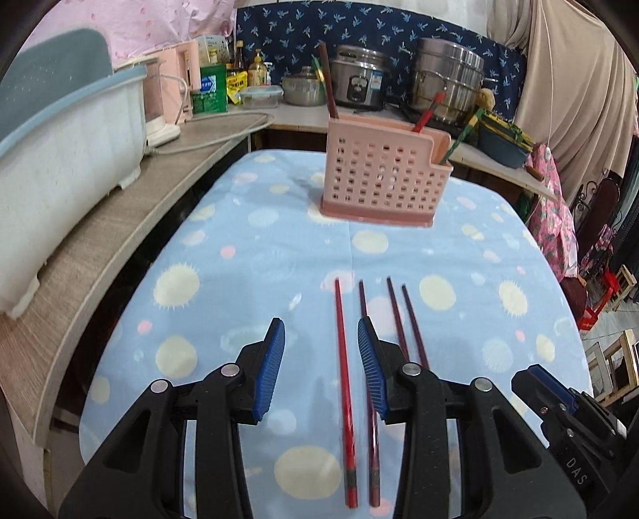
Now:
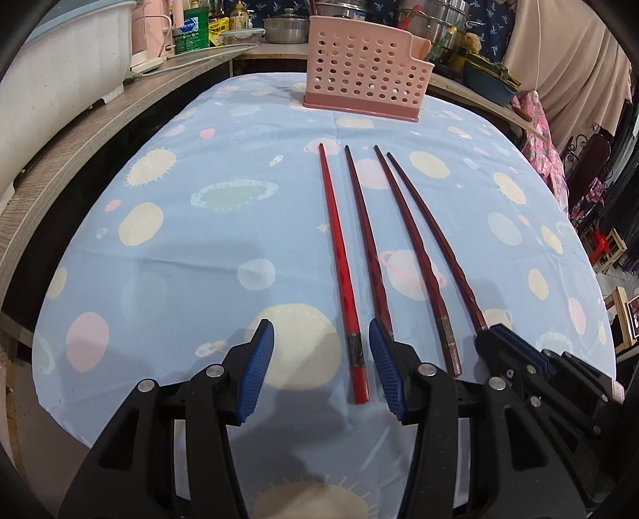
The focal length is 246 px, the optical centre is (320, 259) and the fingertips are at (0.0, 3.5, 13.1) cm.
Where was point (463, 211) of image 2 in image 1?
[461, 346]
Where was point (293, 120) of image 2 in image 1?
[310, 240]
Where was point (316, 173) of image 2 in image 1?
[331, 319]
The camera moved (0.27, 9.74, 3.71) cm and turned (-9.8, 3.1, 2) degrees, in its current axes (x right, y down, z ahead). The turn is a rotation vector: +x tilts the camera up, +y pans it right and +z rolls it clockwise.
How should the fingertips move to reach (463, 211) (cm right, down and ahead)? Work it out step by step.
Match in image 1: (461, 346)
Lens distortion: too large to triangulate
Estimated depth ≈ 21.0 cm
Right of the camera ≈ 14.1 cm
Down from the camera ≈ -4.7 cm
From the fingertips = (right, down, depth) - fingertips = (14.1, -4.7, 21.0) - (0.0, 3.5, 13.1) = (14.1, -8.2, 7.9) cm
Between the fingers? no
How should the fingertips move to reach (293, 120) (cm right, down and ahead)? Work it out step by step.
Match in image 1: (310, 240)
Lens distortion: too large to triangulate
Estimated depth ≈ 27.6 cm
Right of the camera ≈ -3.5 cm
Down from the camera ≈ -17.6 cm
From the fingertips = (right, down, depth) - fingertips = (-3.5, -17.6, 27.6) - (0.0, 3.5, 13.1) = (-3.5, -21.1, 14.5) cm
Between the fingers? no
